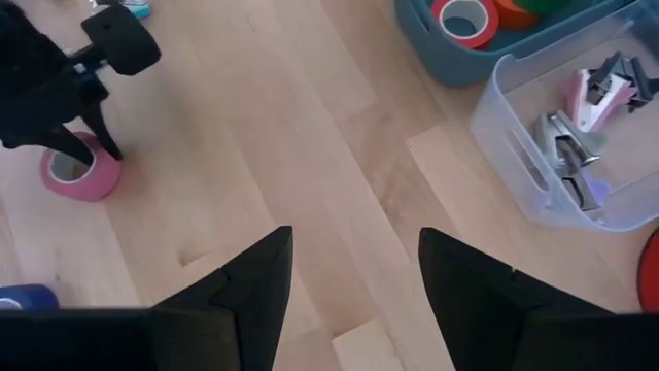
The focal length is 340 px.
[request] Is the teal bin at [460, 66] leftward or rightward of the gripper?
[reply] right
[request] How much higher or lower than the tool line is the teal bin at [460, 66], as seen by the wrist camera (metres)? Just the number. Use signs: + is down.
[reply] -0.050
[request] For this image, determine the depth of the teal bin at [460, 66]. In metres, please. Just the number.
[reply] 0.264
